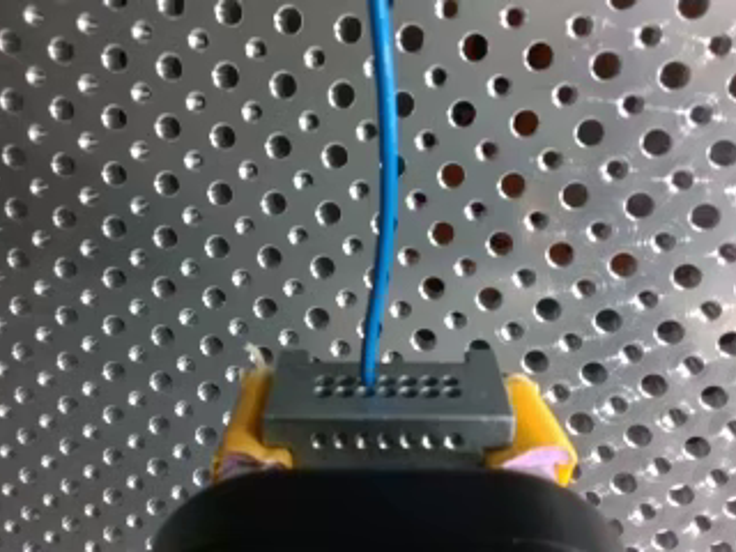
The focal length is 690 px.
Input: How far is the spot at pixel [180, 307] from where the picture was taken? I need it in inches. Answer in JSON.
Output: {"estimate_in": 10.4}
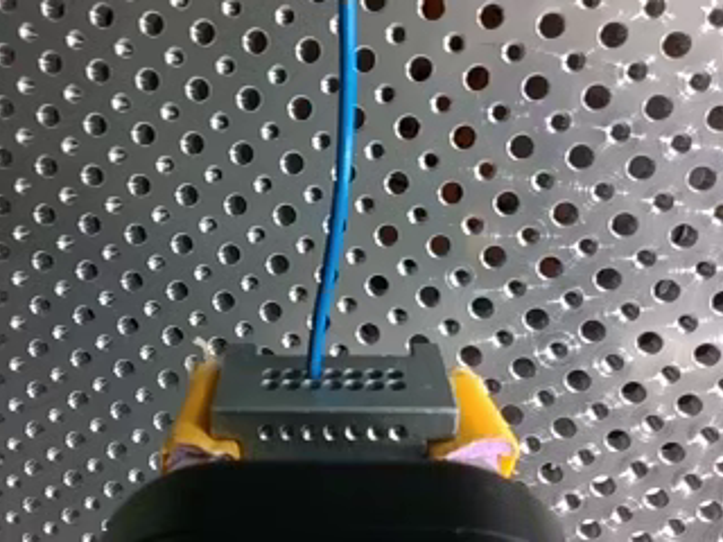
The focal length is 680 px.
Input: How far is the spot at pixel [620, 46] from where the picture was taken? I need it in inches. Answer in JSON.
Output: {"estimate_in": 9.1}
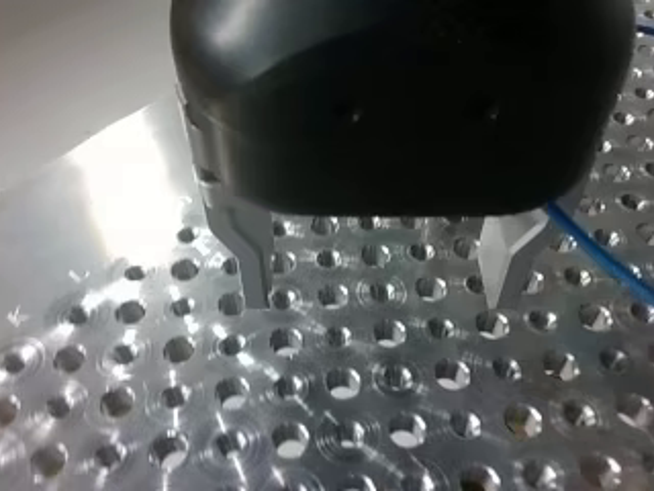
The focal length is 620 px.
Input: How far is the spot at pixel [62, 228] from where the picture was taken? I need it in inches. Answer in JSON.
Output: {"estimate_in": 7.8}
